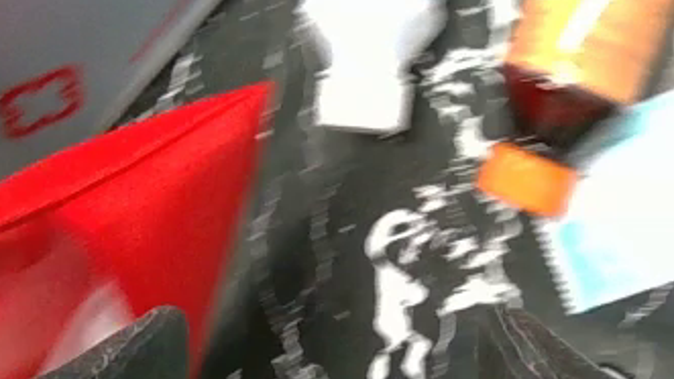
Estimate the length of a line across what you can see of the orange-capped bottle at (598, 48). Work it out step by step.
Physical span ~ 4.1 cm
Edges: (521, 18), (652, 70)
Apparent span = sqrt((652 - 521)**2 + (70 - 18)**2) = 141 px
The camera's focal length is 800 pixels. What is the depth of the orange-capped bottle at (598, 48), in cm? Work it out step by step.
Depth = focal length * physical span / apparent span = 800 * 4.1 / 141 = 23.3 cm
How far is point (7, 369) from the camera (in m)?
0.210
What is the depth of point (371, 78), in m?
0.268
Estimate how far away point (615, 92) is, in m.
0.231
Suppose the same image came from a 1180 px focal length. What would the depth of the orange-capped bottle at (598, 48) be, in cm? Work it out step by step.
Depth = focal length * physical span / apparent span = 1180 * 4.1 / 141 = 34.3 cm
